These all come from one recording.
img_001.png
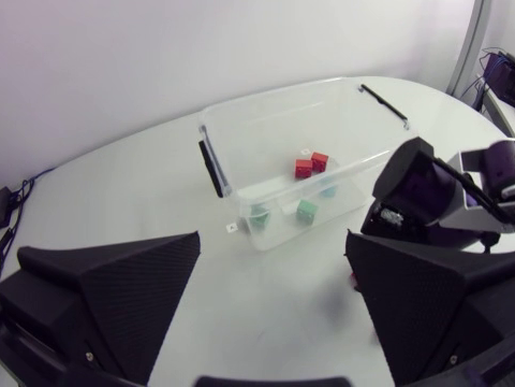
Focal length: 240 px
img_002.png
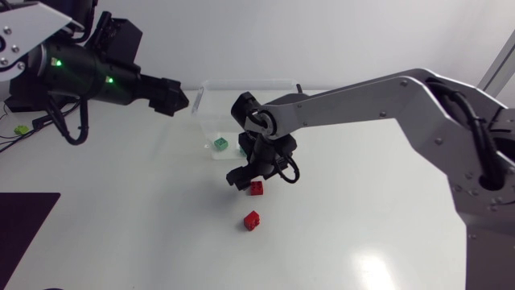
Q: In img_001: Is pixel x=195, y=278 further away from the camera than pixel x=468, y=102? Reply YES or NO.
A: NO
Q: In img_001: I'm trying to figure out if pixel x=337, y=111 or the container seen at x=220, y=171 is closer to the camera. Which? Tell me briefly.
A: The container seen at x=220, y=171 sits closer.
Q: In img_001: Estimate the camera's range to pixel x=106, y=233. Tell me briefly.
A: Estimated at 41.9 cm.
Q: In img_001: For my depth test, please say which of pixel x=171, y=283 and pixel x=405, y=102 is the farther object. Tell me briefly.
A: It would be pixel x=405, y=102.
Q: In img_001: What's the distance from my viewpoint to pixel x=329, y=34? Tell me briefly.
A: Close to 60.0 cm.
